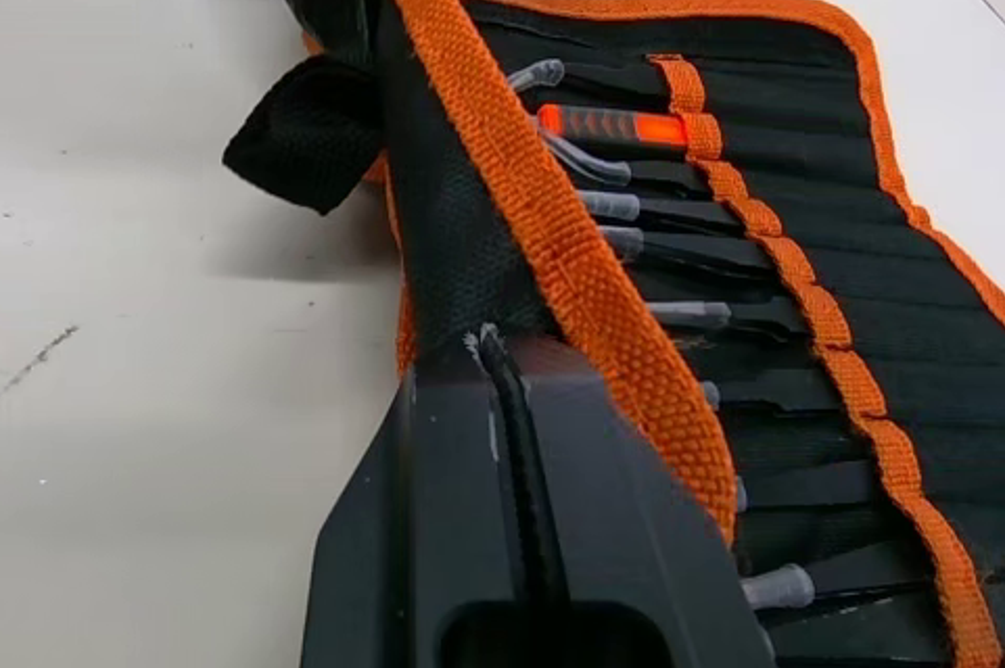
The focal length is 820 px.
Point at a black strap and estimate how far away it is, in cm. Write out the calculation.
Location: (299, 136)
Edge pixels: (269, 195), (363, 69)
Apparent size = sqrt((363 - 269)^2 + (195 - 69)^2) = 157 px
Physical size ≈ 2.8 cm
Distance = focal length * physical size / apparent size = 820 * 2.8 / 157 = 14.6 cm
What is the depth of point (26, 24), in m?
0.166
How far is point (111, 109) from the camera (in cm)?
15.8
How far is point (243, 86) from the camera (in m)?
0.169
